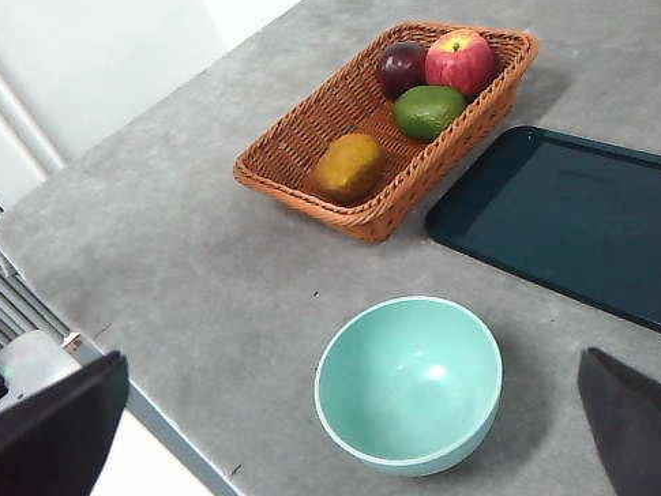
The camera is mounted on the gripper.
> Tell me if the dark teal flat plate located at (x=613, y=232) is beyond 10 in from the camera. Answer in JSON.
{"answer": true}
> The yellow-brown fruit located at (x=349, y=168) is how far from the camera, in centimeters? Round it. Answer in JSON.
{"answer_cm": 56}
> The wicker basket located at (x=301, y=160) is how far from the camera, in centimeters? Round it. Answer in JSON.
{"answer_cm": 65}
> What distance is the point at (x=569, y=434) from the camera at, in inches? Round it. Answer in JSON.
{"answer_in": 15}
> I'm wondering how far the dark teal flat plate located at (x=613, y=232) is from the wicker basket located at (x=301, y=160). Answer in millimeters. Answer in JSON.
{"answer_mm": 315}
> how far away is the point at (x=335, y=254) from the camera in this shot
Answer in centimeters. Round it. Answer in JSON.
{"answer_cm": 56}
